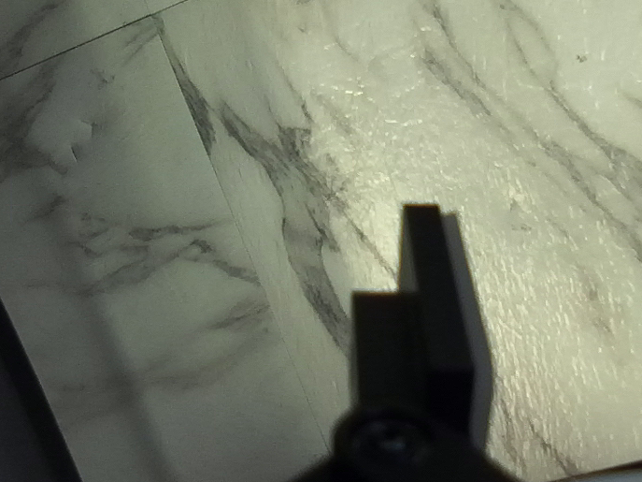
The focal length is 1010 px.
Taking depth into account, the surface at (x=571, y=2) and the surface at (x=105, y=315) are 30.5 centimetres apart.
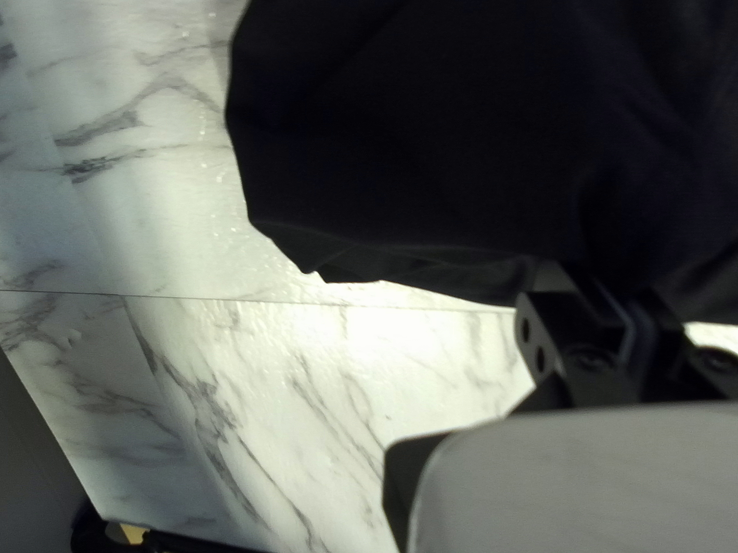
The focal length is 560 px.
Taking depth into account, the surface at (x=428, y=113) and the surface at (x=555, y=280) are 10.3 centimetres apart.
